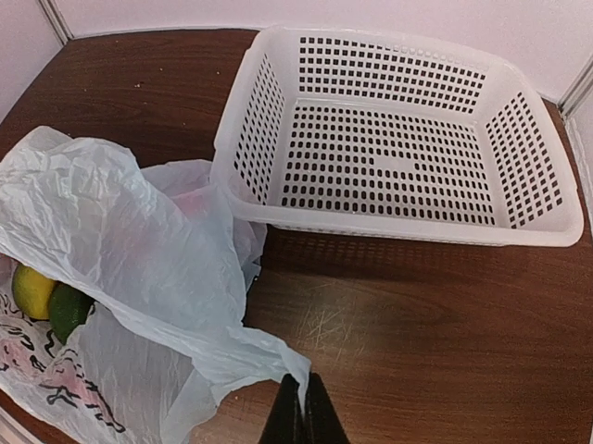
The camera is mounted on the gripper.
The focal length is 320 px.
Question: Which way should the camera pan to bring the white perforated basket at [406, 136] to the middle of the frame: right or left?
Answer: right

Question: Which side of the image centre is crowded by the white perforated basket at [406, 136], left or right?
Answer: right

